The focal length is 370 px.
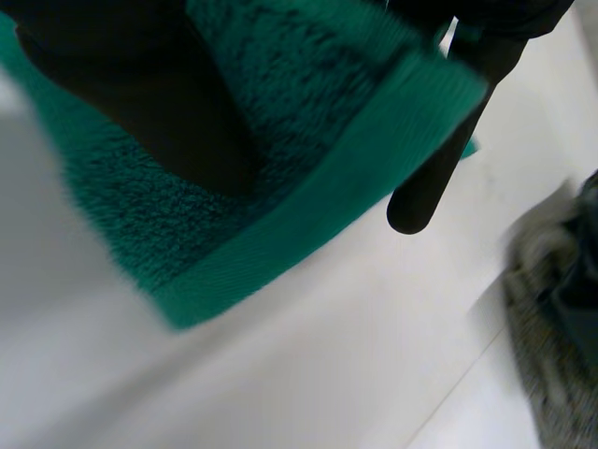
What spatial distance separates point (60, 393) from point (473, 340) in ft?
0.827

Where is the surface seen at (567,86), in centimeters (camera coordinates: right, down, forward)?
(34.2, -16.9, 45.8)

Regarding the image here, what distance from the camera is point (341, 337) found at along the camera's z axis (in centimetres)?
20.0

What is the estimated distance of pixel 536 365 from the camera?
0.917 feet

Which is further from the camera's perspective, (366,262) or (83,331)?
(366,262)

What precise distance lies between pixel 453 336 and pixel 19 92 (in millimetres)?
273

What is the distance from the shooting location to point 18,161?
0.134 metres

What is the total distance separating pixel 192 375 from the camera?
0.155m

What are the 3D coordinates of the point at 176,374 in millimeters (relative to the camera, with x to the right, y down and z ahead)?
(-49, 63, 151)

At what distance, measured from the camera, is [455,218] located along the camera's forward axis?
27.5 cm

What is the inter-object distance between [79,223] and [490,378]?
283 mm

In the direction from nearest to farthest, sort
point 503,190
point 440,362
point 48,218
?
point 48,218
point 440,362
point 503,190

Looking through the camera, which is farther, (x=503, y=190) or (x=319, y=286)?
(x=503, y=190)

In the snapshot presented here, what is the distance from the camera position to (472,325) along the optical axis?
266mm

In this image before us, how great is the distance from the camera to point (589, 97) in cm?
49.8

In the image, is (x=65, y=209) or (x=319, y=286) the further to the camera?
(x=319, y=286)

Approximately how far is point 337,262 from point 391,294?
0.046m

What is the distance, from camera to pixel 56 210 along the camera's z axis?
0.138 metres

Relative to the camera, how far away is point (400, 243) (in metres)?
0.237

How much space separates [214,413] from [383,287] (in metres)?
0.118

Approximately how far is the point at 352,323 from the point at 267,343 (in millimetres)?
54

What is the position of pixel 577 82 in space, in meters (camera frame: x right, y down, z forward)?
(0.373, -0.183, 0.482)

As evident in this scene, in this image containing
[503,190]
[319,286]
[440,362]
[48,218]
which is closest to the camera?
[48,218]
